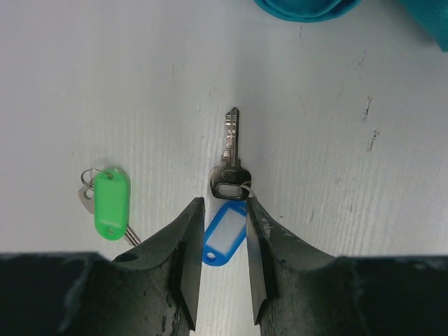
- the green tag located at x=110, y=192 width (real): 0.023 metres.
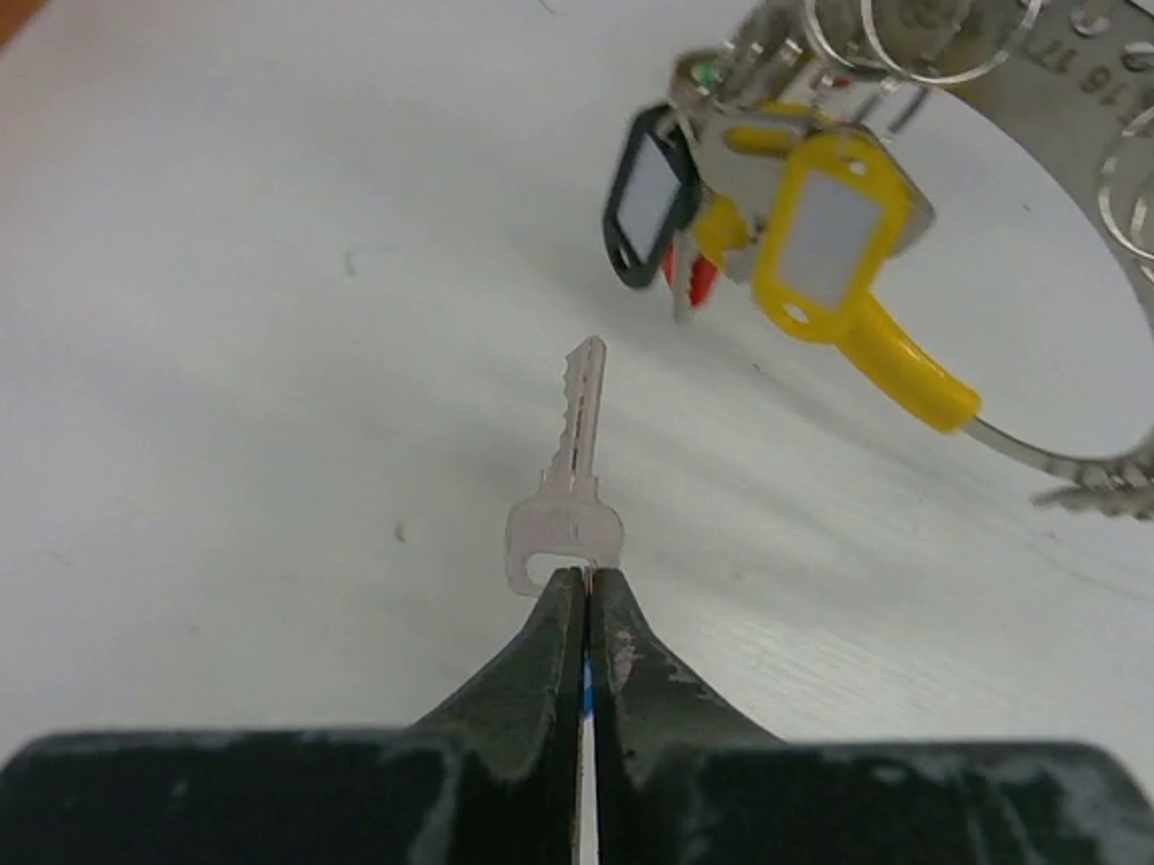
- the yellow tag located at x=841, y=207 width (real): 0.023 metres.
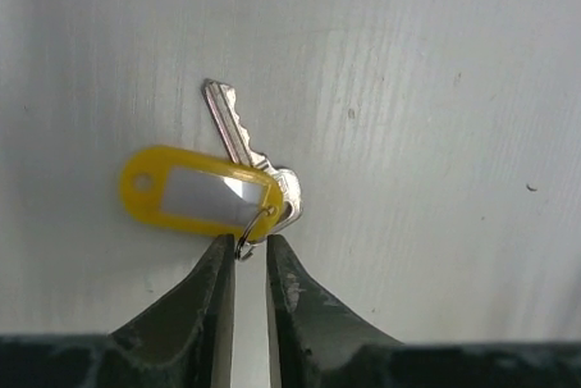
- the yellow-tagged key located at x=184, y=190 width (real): 0.022 metres.
